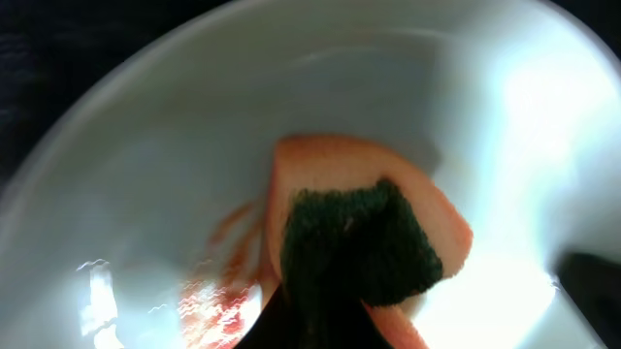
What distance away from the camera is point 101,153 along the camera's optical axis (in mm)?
74

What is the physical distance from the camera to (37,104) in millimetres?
67

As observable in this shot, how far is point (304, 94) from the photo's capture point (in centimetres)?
8.4

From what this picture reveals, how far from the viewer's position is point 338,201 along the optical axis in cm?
8.8

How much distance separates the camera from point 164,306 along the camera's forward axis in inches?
3.60

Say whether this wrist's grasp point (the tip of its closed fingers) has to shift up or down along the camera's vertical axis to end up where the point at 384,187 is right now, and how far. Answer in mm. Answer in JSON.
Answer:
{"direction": "up", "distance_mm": 30}

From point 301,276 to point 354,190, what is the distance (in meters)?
0.028

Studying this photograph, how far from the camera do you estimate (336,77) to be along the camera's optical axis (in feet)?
0.277

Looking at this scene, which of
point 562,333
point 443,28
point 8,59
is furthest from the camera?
point 562,333

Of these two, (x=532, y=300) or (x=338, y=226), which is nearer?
(x=338, y=226)

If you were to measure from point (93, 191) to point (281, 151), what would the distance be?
47 millimetres

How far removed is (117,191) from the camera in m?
0.078

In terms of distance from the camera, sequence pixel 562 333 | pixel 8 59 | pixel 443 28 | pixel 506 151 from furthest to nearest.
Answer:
pixel 562 333 > pixel 506 151 > pixel 443 28 > pixel 8 59

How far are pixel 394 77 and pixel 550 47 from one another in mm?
51

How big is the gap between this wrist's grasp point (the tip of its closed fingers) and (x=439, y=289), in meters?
0.054

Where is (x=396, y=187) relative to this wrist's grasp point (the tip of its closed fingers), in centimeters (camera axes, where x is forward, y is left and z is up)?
(0.1, -2.6, 3.0)

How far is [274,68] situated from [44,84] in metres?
0.050

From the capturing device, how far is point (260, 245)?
0.092 metres

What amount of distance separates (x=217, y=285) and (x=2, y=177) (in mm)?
57

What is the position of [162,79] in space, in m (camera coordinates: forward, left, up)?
(0.072, 0.034, 0.022)

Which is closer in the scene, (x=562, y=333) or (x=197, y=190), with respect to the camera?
(x=197, y=190)

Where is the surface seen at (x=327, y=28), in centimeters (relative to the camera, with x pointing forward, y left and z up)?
(7.8, -0.4, 3.6)

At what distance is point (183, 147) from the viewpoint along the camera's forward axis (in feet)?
0.263

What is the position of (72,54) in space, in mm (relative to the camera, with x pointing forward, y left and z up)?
(66, 51, 26)

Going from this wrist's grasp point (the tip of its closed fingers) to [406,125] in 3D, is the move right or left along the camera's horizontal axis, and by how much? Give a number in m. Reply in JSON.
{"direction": "right", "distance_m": 0.029}

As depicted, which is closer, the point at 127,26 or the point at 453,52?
the point at 127,26
